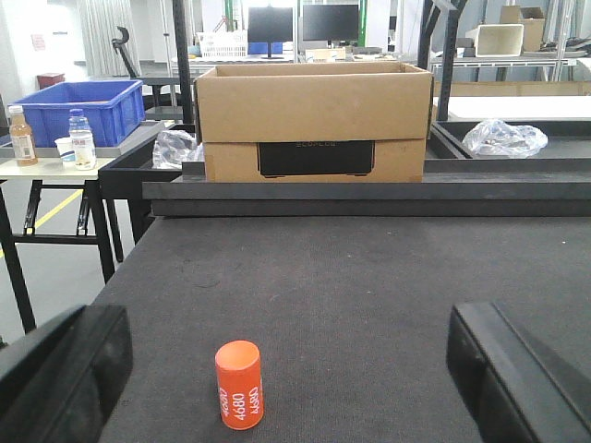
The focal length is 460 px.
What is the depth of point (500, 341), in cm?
8.9
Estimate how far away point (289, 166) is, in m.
0.94
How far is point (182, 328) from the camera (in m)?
0.63
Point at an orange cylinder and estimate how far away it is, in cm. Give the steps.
Pixel: (236, 357)
Edge pixels: (218, 386), (261, 383)
Apparent size = √((261 − 218)² + (386 − 383)²) = 43 px
Real size ≈ 4.3 cm
Distance from the camera = focal length × real size / apparent size = 460 × 4.3 / 43 = 46.0 cm
